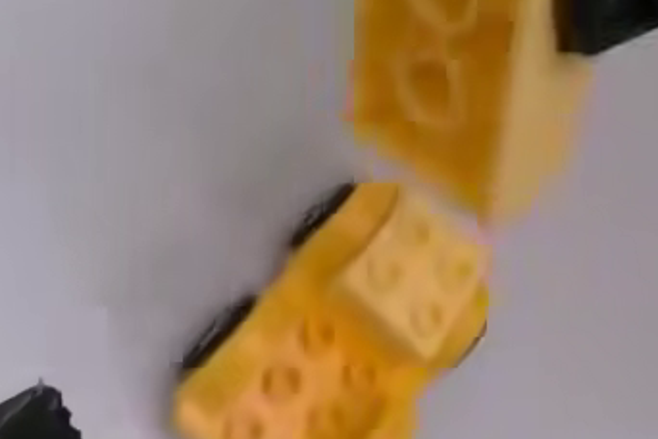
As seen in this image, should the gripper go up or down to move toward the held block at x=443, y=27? up
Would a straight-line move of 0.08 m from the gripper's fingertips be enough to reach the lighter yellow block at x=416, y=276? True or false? false
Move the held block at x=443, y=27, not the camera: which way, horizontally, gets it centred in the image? left
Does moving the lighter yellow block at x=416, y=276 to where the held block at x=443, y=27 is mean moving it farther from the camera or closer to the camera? closer
